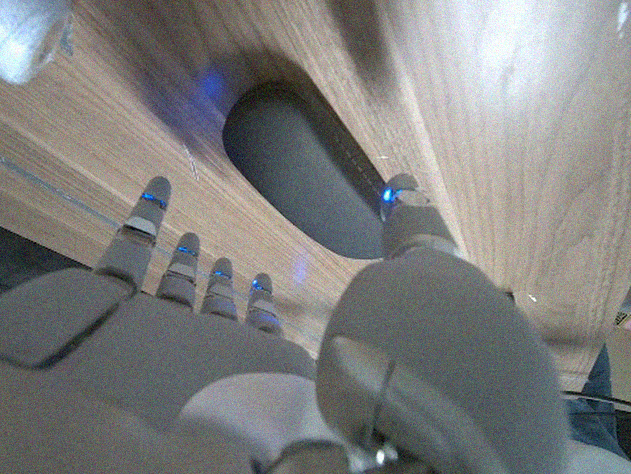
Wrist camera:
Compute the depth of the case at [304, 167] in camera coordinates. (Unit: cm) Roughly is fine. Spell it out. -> Eighteen centimetres
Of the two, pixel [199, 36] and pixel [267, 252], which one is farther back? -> Pixel [267, 252]
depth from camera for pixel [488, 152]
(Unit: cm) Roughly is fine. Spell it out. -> Nineteen centimetres
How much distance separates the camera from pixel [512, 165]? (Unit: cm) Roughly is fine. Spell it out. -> Nineteen centimetres
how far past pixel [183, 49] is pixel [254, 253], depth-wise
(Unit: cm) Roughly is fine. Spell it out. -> Twenty centimetres
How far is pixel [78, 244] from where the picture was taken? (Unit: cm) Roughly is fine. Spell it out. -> Forty-two centimetres
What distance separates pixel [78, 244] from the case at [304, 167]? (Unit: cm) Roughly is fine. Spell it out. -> Forty-five centimetres
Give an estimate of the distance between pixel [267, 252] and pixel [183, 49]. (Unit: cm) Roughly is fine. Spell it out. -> Twenty-two centimetres
